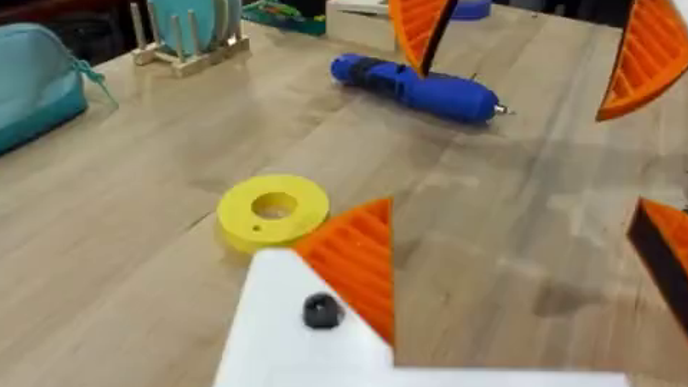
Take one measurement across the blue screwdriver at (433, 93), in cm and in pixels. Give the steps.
True span: about 21.7 cm
Edge pixels: (331, 70), (509, 111)
Apparent span = sqrt((509 - 331)^2 + (111 - 70)^2) = 183 px
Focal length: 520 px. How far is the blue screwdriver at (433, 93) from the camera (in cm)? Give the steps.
Distance = focal length * true span / apparent span = 520 * 21.7 / 183 = 61.7 cm
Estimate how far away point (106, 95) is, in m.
0.59
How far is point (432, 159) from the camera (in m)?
0.52
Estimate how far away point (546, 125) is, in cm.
59.4
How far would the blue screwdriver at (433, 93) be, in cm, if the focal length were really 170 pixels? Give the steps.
Distance = focal length * true span / apparent span = 170 * 21.7 / 183 = 20.2 cm
